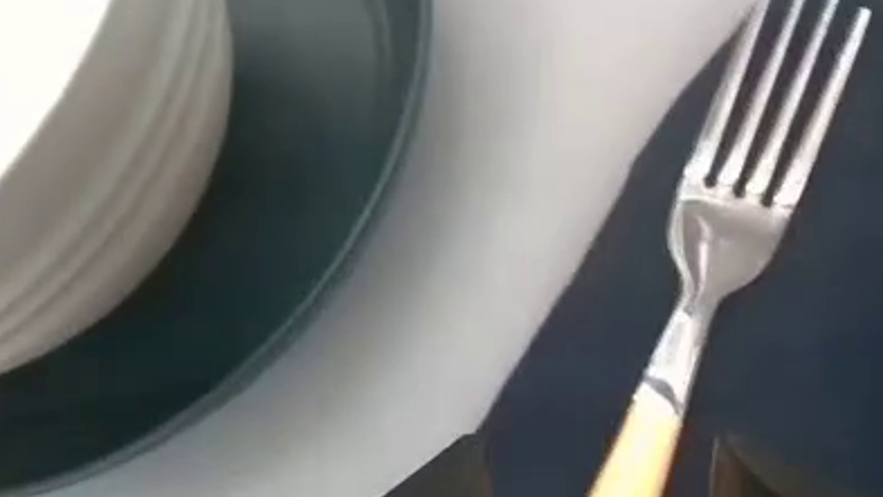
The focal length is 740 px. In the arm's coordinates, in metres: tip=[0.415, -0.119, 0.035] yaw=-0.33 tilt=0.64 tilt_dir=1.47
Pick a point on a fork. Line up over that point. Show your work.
Fork: at (679, 347)
Spot straight below the gripper: (617, 475)
Offset right in the image ≈ 0.013 m
Offset up in the image ≈ 0.026 m
Image right, in the arm's axes = (cos(yaw), sin(yaw)) = (cos(-0.33), sin(-0.33)) = (0.946, -0.324)
Image up, in the arm's axes = (-sin(yaw), cos(yaw)) = (0.324, 0.946)
Move = offset right * image right + offset up * image up = 0.013 * (0.946, -0.324) + 0.026 * (0.324, 0.946) = (0.021, 0.020) m
Target = tip + move = (0.415, -0.119) + (0.021, 0.020) = (0.436, -0.099) m
Distance to move = sqrt(0.021^2 + 0.020^2) = 0.029 m
Already lined up (within 0.02 m)? 0.029 >= 0.02, so no
